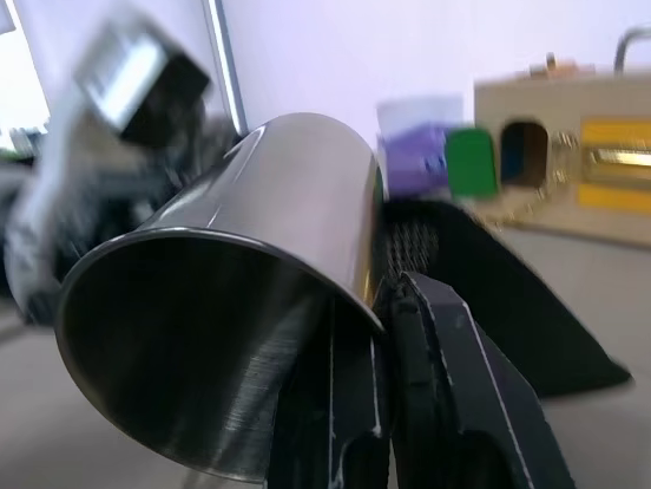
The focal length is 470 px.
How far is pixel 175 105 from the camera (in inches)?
6.23

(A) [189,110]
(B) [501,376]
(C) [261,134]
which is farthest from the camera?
(A) [189,110]

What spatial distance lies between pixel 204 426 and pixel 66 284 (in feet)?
0.160

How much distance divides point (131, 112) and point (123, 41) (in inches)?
0.94

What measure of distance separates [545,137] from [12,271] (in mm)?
375

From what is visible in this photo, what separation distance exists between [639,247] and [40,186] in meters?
0.392

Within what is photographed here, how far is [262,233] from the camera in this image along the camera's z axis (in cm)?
6.8

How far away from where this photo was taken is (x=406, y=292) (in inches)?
3.21

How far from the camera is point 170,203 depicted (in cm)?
8.2

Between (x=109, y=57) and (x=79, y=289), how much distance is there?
106mm

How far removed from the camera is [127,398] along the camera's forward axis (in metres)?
0.094

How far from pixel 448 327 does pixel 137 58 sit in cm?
13.2

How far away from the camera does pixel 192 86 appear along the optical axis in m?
0.160

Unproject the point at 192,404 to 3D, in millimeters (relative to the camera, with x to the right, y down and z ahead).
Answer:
(-30, 36, 107)

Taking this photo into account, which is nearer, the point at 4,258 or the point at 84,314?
the point at 84,314

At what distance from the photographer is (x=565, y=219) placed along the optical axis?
388 mm

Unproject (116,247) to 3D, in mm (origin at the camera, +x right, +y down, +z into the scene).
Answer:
(-32, 0, 72)

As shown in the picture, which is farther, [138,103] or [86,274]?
[138,103]

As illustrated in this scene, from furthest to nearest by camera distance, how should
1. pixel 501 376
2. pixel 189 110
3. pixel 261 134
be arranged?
1. pixel 189 110
2. pixel 261 134
3. pixel 501 376

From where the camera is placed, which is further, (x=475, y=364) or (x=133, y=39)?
(x=133, y=39)

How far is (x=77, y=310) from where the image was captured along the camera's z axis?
78 millimetres

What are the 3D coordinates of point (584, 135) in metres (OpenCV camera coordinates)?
(0.199, -0.084, 0.353)

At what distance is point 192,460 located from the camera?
10.0cm
